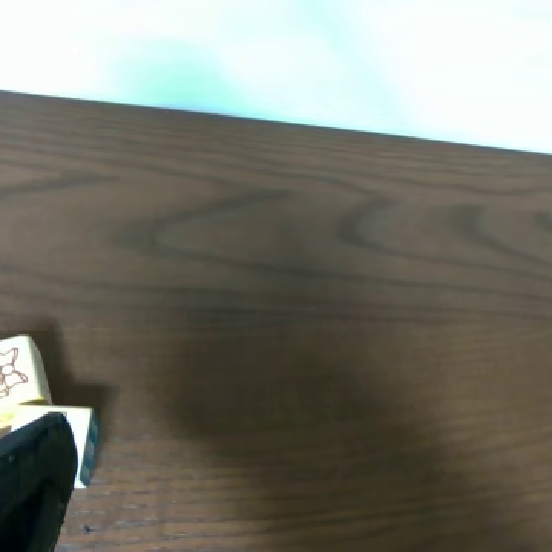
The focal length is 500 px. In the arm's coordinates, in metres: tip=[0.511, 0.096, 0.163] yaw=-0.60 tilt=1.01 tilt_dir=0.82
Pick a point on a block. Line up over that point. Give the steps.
Block: pixel (0, 373)
Going straight down, the gripper lands at: (225, 533)
Gap right in the image ~ -0.107 m
Gap up in the image ~ 0.056 m
Image right, in the arm's axes = (cos(yaw), sin(yaw)) = (cos(-0.60), sin(-0.60)) = (0.825, -0.565)
Image up, in the arm's axes = (-sin(yaw), cos(yaw)) = (0.565, 0.825)
Move = gap right * image right + gap up * image up = -0.107 * (0.825, -0.565) + 0.056 * (0.565, 0.825) = (-0.057, 0.107) m
Target = tip + move = (0.511, 0.096) + (-0.057, 0.107) = (0.454, 0.203) m
Distance to move = sqrt((-0.057)**2 + 0.107**2) = 0.121 m
Lined up already (within 0.02 m)? 0.121 >= 0.02, so no
